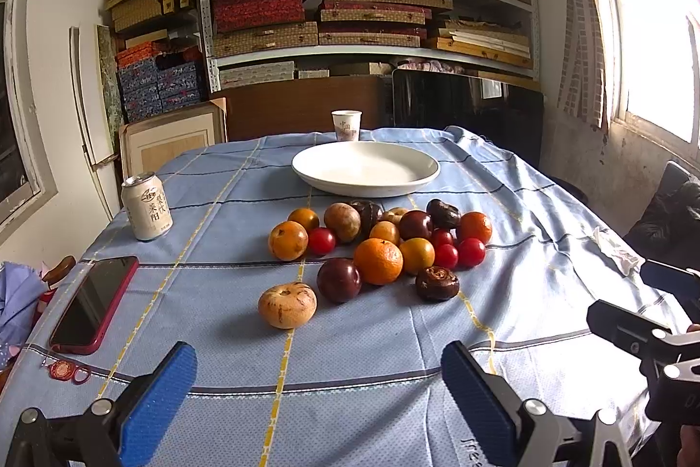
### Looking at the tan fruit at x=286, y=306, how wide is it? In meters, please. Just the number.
0.046

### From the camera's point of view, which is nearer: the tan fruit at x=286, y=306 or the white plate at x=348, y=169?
tan fruit

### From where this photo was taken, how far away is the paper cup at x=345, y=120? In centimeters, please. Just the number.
64.4

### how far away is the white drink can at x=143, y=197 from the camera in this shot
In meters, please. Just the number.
0.347

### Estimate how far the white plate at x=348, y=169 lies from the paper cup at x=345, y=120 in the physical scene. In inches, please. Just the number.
7.6

